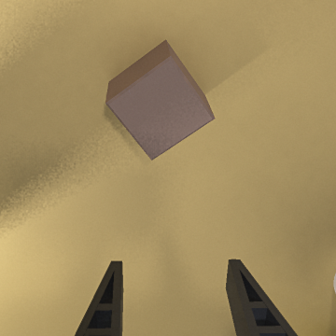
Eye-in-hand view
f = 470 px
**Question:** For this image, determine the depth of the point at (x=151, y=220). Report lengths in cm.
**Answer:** ~28.0 cm.

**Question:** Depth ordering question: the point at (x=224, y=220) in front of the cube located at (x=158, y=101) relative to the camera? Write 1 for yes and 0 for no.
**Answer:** 0

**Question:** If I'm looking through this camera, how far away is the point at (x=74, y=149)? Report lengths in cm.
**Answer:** ~25.5 cm.

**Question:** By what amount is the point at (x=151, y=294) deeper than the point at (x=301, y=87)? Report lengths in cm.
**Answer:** ~5.7 cm.

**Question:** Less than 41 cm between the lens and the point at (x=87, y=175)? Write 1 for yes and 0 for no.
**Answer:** 1

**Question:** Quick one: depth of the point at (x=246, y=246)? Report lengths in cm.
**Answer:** ~29.3 cm.

